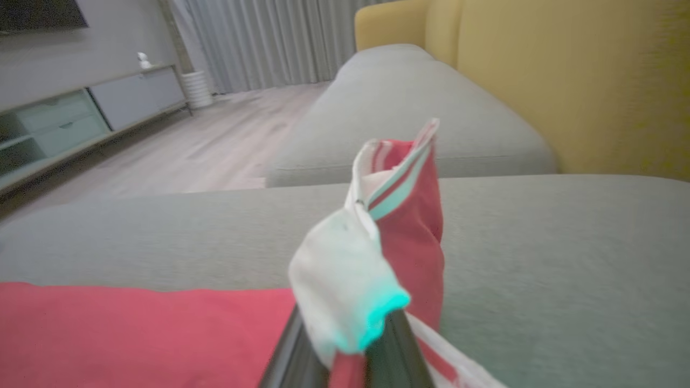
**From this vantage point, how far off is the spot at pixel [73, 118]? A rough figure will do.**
166 centimeters

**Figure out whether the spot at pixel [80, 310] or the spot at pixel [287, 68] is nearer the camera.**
The spot at pixel [80, 310]

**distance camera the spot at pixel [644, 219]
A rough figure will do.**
23 centimeters

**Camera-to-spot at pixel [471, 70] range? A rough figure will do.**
102 centimeters

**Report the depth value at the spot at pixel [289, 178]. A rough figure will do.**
52 centimeters

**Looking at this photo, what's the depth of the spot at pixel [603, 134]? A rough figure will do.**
40 centimeters

